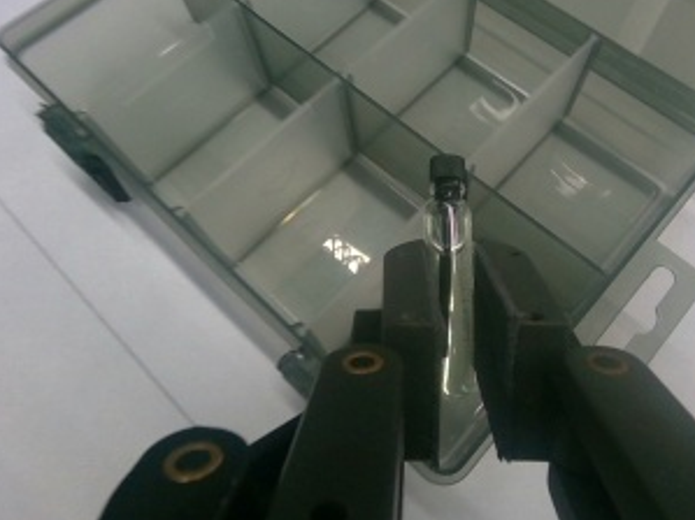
i need the depth for the box seen at 296,182
Give it in millimetres.
173 mm.
Point 570,500 or point 187,198, farther from camera?
Point 187,198.
Please report the distance between the lens and point 233,135. Give it in millimetres.
200 mm.
Compare the depth of point 245,24 and point 154,49; which is closer to the camera?
Point 245,24.
